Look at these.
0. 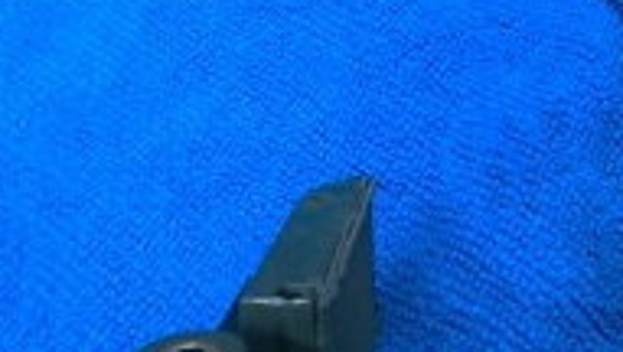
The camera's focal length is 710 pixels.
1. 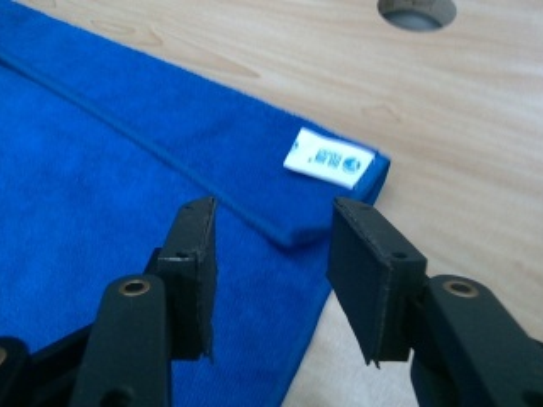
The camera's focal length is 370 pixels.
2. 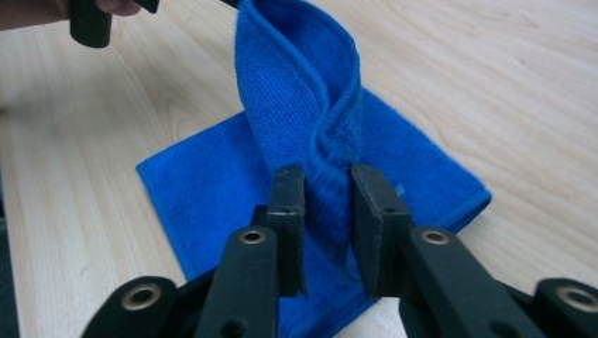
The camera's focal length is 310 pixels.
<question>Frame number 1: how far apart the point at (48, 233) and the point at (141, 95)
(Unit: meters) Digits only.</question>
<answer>0.091</answer>
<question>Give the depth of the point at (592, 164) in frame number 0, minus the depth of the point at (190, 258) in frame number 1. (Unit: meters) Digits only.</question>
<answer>0.031</answer>
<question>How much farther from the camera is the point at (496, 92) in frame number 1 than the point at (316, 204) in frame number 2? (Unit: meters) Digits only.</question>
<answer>0.118</answer>
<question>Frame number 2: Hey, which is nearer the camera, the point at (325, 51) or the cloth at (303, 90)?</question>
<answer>cloth at (303, 90)</answer>
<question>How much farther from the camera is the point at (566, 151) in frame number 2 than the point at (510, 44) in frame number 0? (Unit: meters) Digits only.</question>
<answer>0.063</answer>
